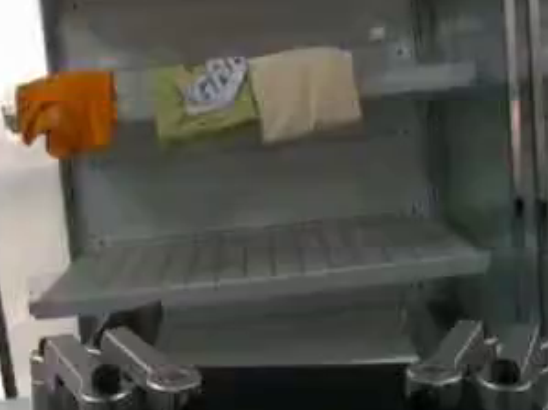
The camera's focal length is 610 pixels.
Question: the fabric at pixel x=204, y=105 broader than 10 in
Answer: No

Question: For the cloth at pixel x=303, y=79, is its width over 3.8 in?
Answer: Yes

